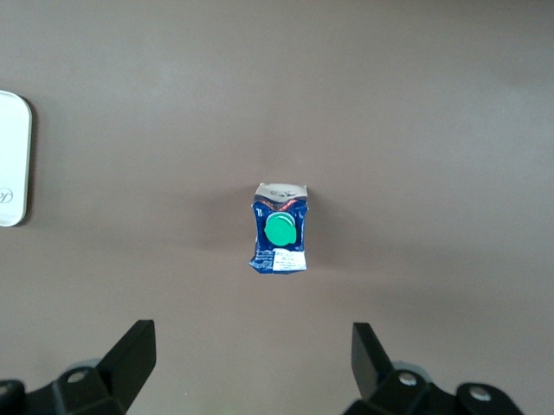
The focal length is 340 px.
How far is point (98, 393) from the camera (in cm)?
10.1
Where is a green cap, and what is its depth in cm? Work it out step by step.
Position in the image: (280, 229)
Edges: (280, 213), (280, 245)
Size in the image = 245 − 213 = 32 px
Actual size ≈ 3.4 cm
Distance = focal length × actual size / size in the image = 340 × 3.4 / 32 = 36.1 cm
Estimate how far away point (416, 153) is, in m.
0.52
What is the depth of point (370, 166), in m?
0.52
